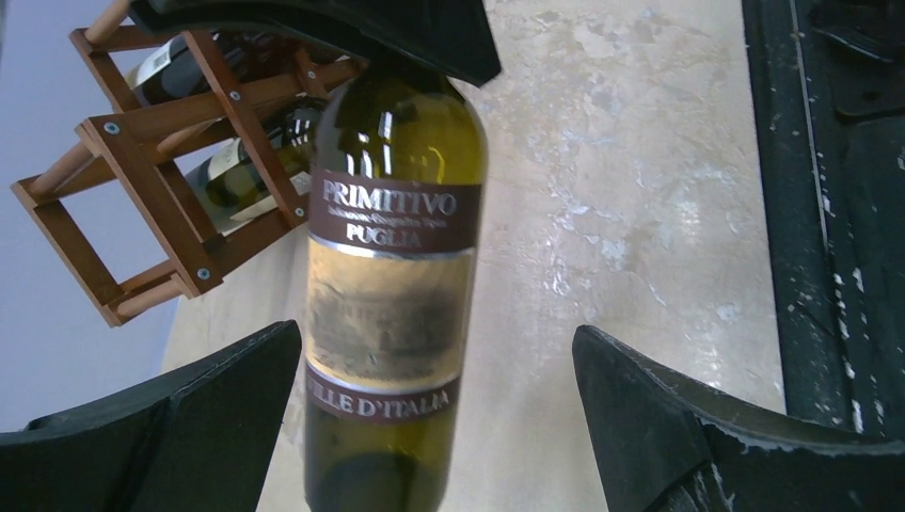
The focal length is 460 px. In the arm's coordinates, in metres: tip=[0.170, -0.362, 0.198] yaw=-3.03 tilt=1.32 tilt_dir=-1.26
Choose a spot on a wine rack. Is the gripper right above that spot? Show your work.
Wine rack: pixel (133, 139)
Going straight down, the gripper lands at: (620, 394)
Offset right in the image ≈ -0.217 m
Offset up in the image ≈ 0.148 m
Image right, in the arm's axes = (cos(yaw), sin(yaw)) = (cos(-3.03), sin(-3.03)) = (-0.994, -0.111)
Image up, in the arm's axes = (-sin(yaw), cos(yaw)) = (0.111, -0.994)
Move = offset right × image right + offset up × image up = -0.217 × (-0.994, -0.111) + 0.148 × (0.111, -0.994) = (0.232, -0.123) m
Target = tip + move = (0.170, -0.362) + (0.232, -0.123) = (0.402, -0.485) m
Length of the move = √(0.232² + (-0.123)²) = 0.263 m
Lined up (within 0.02 m)? 0.263 ≥ 0.02, so no
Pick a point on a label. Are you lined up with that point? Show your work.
Label: pixel (391, 274)
Going straight down, the gripper lands at: (620, 394)
Offset right in the image ≈ -0.023 m
Offset up in the image ≈ 0.027 m
Image right, in the arm's axes = (cos(yaw), sin(yaw)) = (cos(-3.03), sin(-3.03)) = (-0.994, -0.111)
Image up, in the arm's axes = (-sin(yaw), cos(yaw)) = (0.111, -0.994)
Move = offset right × image right + offset up × image up = -0.023 × (-0.994, -0.111) + 0.027 × (0.111, -0.994) = (0.026, -0.024) m
Target = tip + move = (0.170, -0.362) + (0.026, -0.024) = (0.196, -0.386) m
Length of the move = √(0.026² + (-0.024)²) = 0.035 m
Lined up (within 0.02 m)? 0.035 ≥ 0.02, so no
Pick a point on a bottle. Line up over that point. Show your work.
Bottle: pixel (400, 139)
Going straight down, the gripper lands at: (620, 394)
Offset right in the image ≈ -0.004 m
Offset up in the image ≈ 0.069 m
Image right, in the arm's axes = (cos(yaw), sin(yaw)) = (cos(-3.03), sin(-3.03)) = (-0.994, -0.111)
Image up, in the arm's axes = (-sin(yaw), cos(yaw)) = (0.111, -0.994)
Move = offset right × image right + offset up × image up = -0.004 × (-0.994, -0.111) + 0.069 × (0.111, -0.994) = (0.012, -0.068) m
Target = tip + move = (0.170, -0.362) + (0.012, -0.068) = (0.182, -0.430) m
Length of the move = √(0.012² + (-0.068)²) = 0.069 m
Lined up already (within 0.02 m)? 0.069 ≥ 0.02, so no
